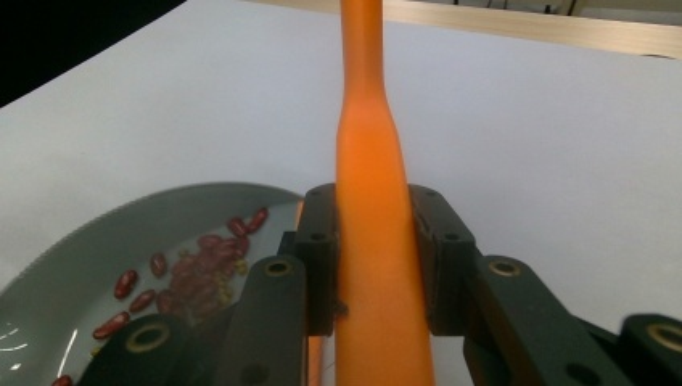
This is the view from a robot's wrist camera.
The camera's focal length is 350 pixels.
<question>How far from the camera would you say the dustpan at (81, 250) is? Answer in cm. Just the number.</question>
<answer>19.1</answer>
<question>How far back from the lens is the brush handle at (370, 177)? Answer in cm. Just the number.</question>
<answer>10.6</answer>
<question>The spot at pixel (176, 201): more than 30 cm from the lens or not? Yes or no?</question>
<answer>No</answer>
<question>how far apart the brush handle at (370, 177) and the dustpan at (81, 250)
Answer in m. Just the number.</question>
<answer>0.178</answer>
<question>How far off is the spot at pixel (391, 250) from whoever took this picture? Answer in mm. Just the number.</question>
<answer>88</answer>
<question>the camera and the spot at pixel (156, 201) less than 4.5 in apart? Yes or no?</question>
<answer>No</answer>
